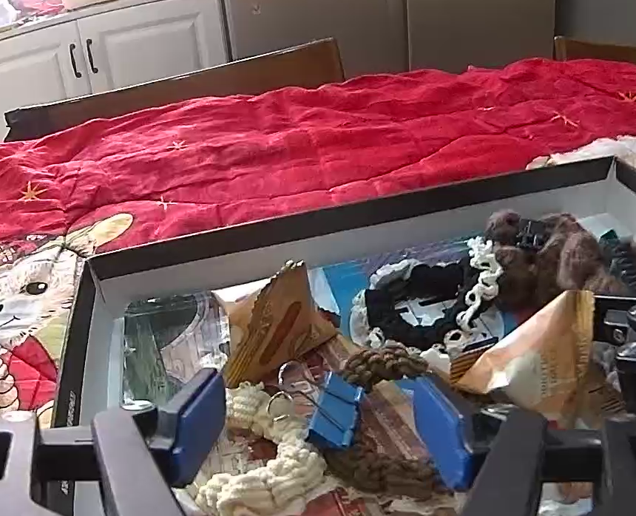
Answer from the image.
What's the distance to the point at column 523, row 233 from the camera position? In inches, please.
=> 10.2
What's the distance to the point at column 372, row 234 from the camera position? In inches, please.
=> 11.6
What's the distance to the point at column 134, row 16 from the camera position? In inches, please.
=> 60.1
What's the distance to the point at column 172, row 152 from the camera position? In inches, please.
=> 17.5
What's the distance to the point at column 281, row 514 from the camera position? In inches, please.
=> 6.5
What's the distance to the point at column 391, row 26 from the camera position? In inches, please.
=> 52.6
